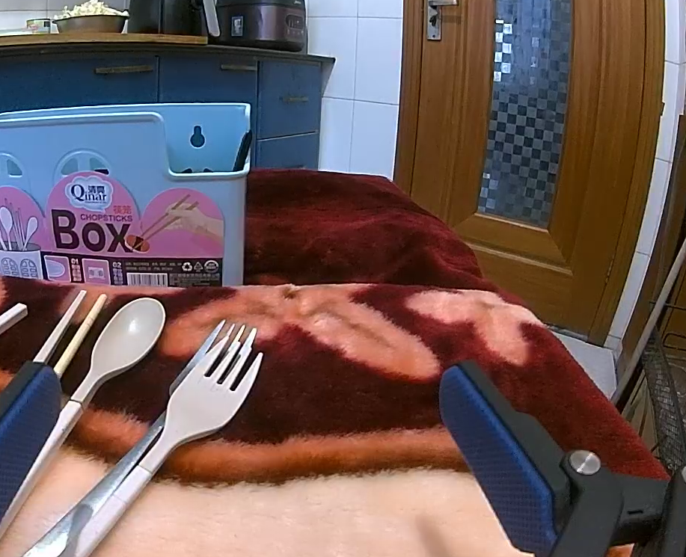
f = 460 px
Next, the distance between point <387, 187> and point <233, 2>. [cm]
Roughly 113.5 centimetres in a straight line.
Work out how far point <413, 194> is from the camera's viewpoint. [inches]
About 60.3 inches.
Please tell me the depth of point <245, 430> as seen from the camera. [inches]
About 6.6 inches from the camera.
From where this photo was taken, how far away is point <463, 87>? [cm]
I'd say 133.6 centimetres.
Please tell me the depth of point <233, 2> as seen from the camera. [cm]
The depth is 125.2 centimetres.
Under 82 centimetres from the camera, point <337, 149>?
nope
